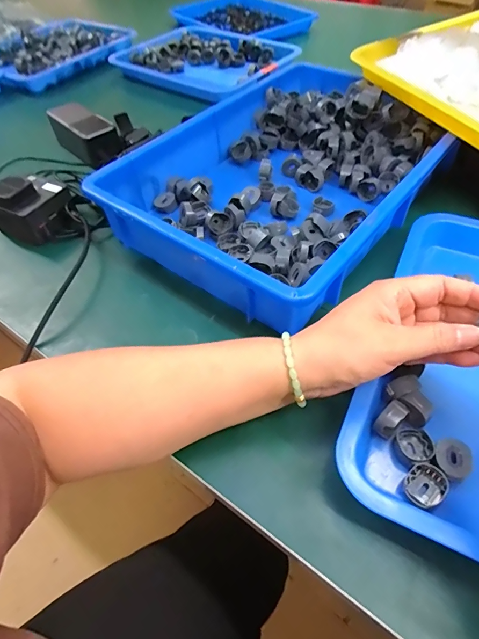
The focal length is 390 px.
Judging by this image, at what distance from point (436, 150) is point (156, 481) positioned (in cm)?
95.7

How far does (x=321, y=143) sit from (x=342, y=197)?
91 mm

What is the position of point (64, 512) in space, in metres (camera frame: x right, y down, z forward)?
(-0.422, 0.465, 0.931)

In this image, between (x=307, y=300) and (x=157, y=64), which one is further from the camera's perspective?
(x=157, y=64)

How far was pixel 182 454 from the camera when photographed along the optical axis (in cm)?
29.7

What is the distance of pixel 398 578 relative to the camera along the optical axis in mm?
251

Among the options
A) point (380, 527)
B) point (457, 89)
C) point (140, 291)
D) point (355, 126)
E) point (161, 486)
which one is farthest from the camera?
point (161, 486)

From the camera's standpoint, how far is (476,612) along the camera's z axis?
23.8cm

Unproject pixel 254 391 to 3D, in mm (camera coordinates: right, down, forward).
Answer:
(10, 50, 271)

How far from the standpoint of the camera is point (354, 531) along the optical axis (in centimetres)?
26.9

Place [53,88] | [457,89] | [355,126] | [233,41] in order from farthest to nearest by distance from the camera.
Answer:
[233,41], [53,88], [355,126], [457,89]

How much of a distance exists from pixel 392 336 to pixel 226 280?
16.0 centimetres

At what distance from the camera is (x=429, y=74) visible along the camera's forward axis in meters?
0.499

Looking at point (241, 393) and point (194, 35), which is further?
point (194, 35)

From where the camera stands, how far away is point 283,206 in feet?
1.548

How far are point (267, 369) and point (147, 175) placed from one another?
329mm

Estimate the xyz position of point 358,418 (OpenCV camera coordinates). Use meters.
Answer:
(0.089, 0.074, 0.288)

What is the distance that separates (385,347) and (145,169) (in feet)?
1.205

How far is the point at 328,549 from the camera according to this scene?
0.866 ft

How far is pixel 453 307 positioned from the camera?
0.280 meters

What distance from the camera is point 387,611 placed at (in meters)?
0.241

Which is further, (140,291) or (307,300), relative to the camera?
(140,291)

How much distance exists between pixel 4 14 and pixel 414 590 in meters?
1.314
